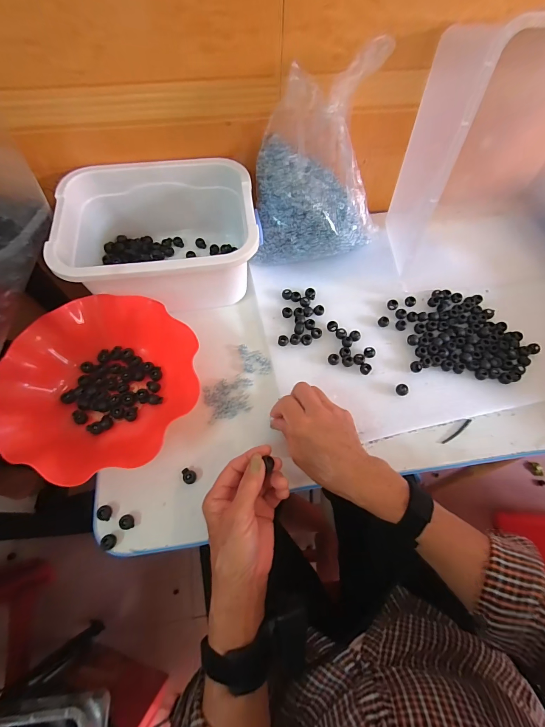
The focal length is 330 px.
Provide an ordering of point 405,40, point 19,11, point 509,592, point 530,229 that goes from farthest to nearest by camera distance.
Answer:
point 530,229 → point 405,40 → point 19,11 → point 509,592

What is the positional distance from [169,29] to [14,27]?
0.497 feet

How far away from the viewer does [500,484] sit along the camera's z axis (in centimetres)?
111.3

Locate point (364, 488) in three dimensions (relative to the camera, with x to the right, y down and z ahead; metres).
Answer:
(0.091, 0.124, 0.324)

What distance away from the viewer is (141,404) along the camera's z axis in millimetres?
428

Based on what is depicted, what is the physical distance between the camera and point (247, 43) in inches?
14.30

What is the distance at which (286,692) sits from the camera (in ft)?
1.135

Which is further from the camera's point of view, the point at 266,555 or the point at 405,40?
the point at 405,40

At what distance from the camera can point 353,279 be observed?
0.516 meters

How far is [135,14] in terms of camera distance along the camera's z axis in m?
0.330

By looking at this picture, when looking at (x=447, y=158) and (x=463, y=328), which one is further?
(x=463, y=328)

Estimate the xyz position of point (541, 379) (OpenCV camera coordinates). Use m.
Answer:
(0.370, 0.022, 0.448)

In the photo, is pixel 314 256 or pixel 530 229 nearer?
pixel 314 256

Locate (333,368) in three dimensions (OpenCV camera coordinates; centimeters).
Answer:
(8.4, 0.7, 44.7)

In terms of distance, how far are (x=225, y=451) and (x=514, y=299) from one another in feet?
1.609

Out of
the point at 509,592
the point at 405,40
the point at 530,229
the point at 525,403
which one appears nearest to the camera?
the point at 509,592

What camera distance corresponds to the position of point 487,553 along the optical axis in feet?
0.974

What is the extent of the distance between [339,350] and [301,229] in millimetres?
181

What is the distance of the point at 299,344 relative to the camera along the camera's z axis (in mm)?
461

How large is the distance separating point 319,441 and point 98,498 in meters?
0.270

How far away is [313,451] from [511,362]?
322mm

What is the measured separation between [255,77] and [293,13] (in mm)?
71

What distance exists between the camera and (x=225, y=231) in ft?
1.759
